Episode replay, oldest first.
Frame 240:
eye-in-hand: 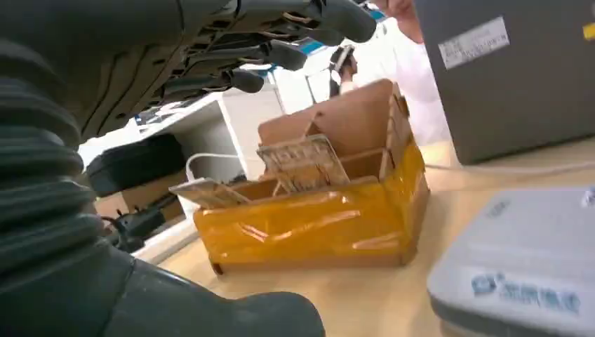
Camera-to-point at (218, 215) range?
28.1cm from the camera.
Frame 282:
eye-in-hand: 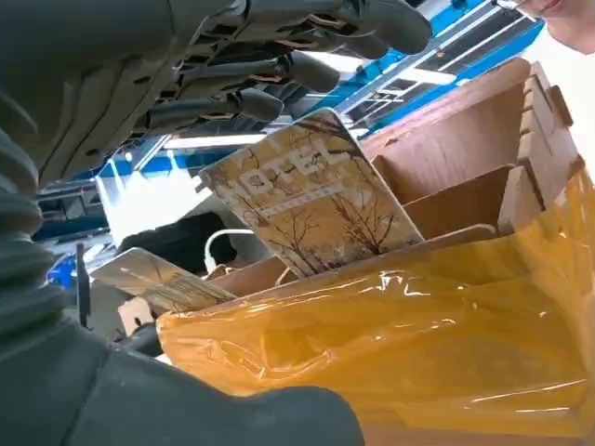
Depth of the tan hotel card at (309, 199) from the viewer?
Roughly 12.2cm from the viewpoint.
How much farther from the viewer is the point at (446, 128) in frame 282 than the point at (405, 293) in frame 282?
About 11.3cm further away.
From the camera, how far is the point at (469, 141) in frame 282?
Close to 22.7cm.
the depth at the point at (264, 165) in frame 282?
Roughly 11.8cm from the viewpoint.
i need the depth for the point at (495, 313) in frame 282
Roughly 10.6cm from the viewpoint.
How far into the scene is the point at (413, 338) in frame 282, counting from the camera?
Its depth is about 12.3cm.
